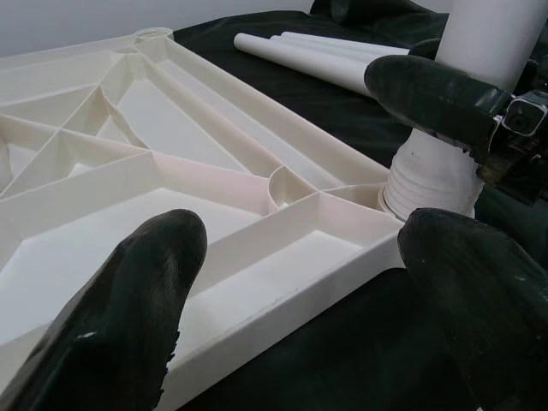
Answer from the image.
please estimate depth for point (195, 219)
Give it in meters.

Roughly 0.100 meters.

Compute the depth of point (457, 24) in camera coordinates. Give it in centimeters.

13.9 centimeters or so.

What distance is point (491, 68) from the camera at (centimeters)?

13.5 centimeters.

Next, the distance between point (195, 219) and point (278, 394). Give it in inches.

My estimate is 3.8 inches.

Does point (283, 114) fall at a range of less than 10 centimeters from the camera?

nope

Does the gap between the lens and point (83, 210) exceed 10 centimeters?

yep

